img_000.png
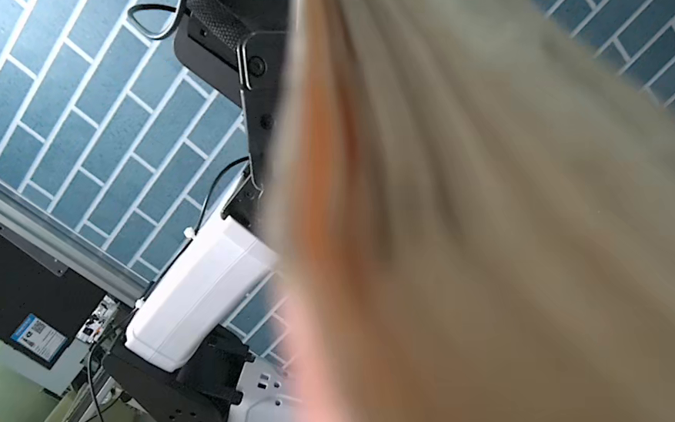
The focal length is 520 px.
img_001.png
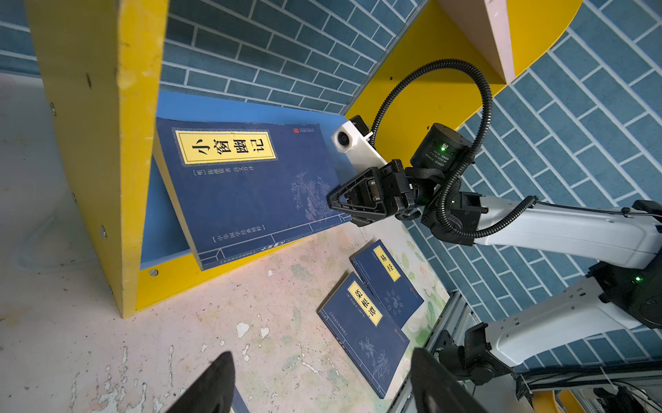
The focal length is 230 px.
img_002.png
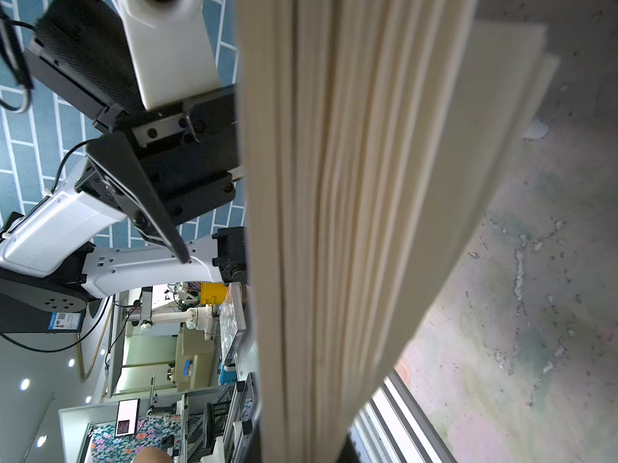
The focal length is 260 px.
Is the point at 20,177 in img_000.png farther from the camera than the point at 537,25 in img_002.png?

yes

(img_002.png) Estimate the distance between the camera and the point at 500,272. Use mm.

198

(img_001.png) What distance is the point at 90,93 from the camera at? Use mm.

105

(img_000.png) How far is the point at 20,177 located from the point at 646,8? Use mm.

825

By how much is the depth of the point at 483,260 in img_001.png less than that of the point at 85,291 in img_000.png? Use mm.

143

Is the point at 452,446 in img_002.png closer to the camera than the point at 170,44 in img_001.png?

yes

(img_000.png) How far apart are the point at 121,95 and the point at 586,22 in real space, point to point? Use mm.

582

